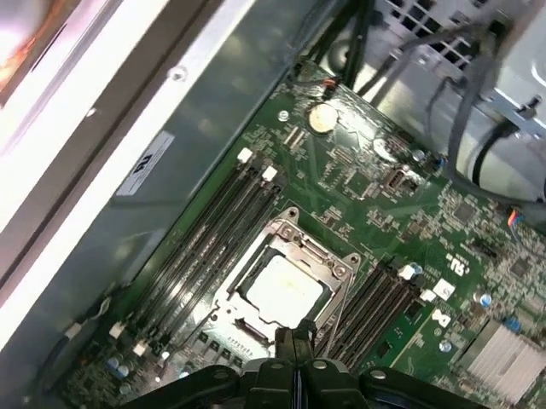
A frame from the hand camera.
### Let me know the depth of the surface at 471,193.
The surface at 471,193 sits about 246mm away.

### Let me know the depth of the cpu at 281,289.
The cpu at 281,289 sits about 238mm away.

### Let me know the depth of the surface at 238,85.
The surface at 238,85 sits about 171mm away.

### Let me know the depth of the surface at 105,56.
The surface at 105,56 sits about 91mm away.

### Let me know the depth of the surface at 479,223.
The surface at 479,223 sits about 246mm away.

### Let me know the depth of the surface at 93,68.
The surface at 93,68 sits about 91mm away.

